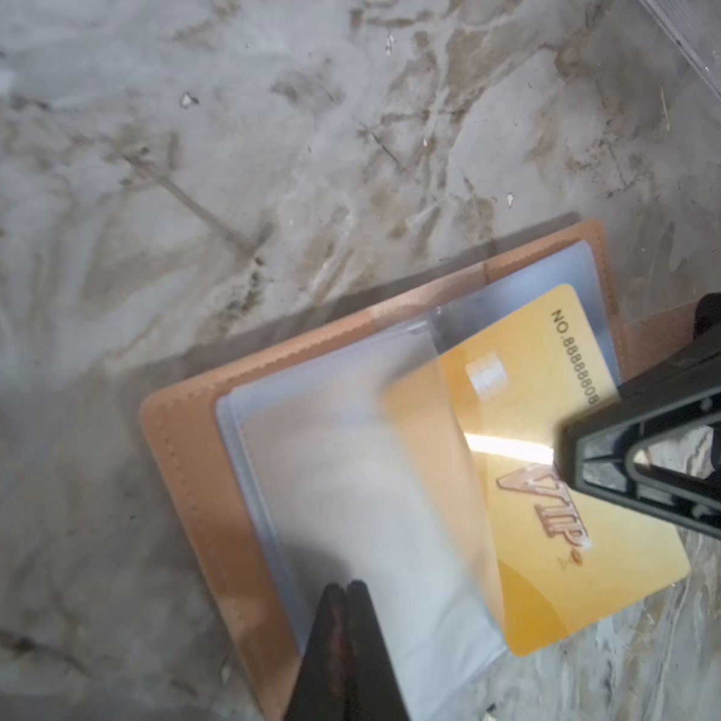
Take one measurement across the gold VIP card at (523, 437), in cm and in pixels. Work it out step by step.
True size ~ 8.1 cm
Edge pixels: (472, 336), (613, 611)
Apparent size = sqrt((613 - 472)**2 + (611 - 336)**2) = 309 px
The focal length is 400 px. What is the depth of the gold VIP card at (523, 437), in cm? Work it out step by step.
Depth = focal length * true size / apparent size = 400 * 8.1 / 309 = 10.5 cm
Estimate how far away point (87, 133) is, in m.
0.085
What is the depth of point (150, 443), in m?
0.088
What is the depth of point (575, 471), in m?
0.103
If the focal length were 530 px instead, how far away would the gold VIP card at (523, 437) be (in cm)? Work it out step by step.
Depth = focal length * true size / apparent size = 530 * 8.1 / 309 = 13.9 cm
